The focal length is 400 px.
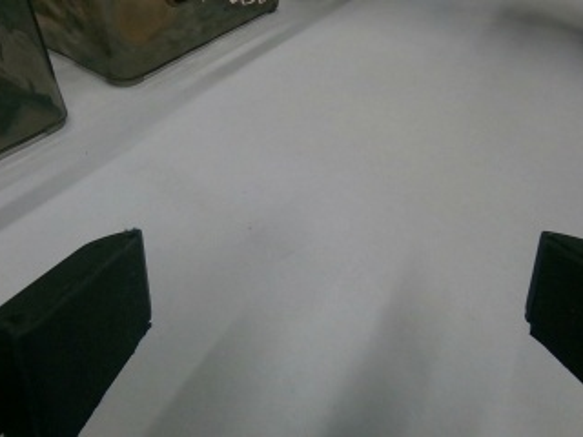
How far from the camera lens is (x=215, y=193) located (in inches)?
6.54

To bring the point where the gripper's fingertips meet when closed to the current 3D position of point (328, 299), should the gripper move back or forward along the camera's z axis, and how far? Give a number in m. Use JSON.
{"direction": "forward", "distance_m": 0.028}

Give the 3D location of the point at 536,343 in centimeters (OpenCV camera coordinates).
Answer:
(8.9, 4.5, 14.1)

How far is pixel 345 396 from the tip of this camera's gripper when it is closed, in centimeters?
4.8

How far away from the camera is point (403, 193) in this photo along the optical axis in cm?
18.2

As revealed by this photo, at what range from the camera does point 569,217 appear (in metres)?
0.188

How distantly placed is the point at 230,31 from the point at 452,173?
0.166 m

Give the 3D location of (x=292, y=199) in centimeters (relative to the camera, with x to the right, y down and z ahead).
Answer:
(0.1, -0.8, 17.0)

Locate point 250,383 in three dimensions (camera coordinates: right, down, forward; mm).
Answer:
(-12, 50, 120)

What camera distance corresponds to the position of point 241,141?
190mm

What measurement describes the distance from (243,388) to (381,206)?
0.096 meters

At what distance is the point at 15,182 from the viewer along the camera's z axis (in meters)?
0.156

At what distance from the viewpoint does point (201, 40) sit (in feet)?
0.766

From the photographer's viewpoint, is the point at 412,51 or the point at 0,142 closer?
the point at 0,142

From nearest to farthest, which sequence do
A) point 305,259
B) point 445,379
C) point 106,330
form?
point 106,330 → point 445,379 → point 305,259

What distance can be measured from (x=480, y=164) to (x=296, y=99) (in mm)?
105

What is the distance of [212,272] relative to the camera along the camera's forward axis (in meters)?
0.142

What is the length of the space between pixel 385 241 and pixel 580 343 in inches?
3.70

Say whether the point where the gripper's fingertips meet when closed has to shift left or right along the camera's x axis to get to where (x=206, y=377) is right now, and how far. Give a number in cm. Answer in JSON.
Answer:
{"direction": "left", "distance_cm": 3.8}

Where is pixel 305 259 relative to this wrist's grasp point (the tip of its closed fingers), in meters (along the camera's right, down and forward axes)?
(-0.008, 0.008, 0.038)

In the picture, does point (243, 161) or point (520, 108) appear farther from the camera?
point (520, 108)

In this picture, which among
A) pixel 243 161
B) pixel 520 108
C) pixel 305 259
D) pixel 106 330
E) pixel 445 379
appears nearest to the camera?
pixel 106 330

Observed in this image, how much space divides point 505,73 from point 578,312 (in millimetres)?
260

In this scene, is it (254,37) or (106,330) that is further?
(254,37)

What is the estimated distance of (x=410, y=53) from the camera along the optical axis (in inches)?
10.82

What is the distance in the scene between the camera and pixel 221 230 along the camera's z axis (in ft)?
0.507

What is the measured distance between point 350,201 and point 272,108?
0.236 feet
